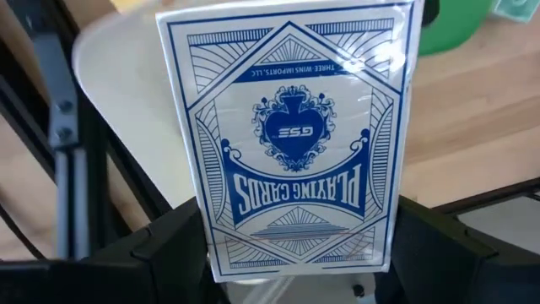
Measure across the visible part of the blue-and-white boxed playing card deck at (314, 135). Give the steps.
Real size ≈ 6.3 cm
Opposite edges: (185, 144), (405, 130)
Size in pixels = √((405 - 185)² + (144 - 130)²) = 220 px
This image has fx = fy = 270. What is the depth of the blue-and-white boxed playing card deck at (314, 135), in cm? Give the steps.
Distance from the camera = focal length × real size / size in pixels = 270 × 6.3 / 220 = 7.7 cm
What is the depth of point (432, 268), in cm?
7.4
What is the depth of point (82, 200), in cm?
17.5
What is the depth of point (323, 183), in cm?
8.4
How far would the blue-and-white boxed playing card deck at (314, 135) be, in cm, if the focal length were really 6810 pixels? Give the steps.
Distance from the camera = focal length × real size / size in pixels = 6810 × 6.3 / 220 = 195.0 cm
